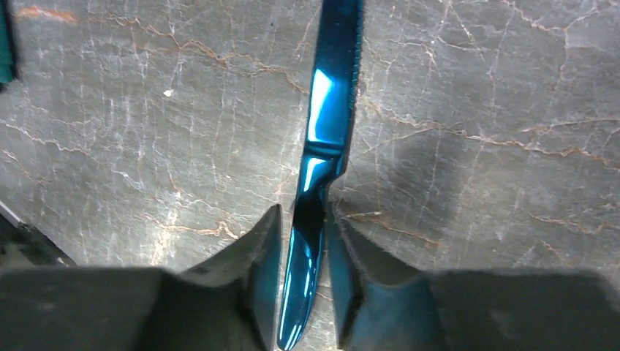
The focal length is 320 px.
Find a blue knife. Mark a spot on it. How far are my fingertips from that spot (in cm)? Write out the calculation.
Where the fingertips would meet: at (305, 212), depth ≈ 15.0 cm
Blue knife: at (338, 43), depth ≈ 13.5 cm
Forward = object depth - fingertip depth = 13.5 - 15.0 = -1.5 cm
Right of the fingertips ≈ 1.5 cm
Down from the fingertips ≈ -7.4 cm
Total distance = √(forward² + right² + down²) = √((-1.5)² + 1.5² + (-7.4)²) = 7.7 cm
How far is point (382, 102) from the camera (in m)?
0.135
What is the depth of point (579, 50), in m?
0.108
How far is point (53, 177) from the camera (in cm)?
22.8
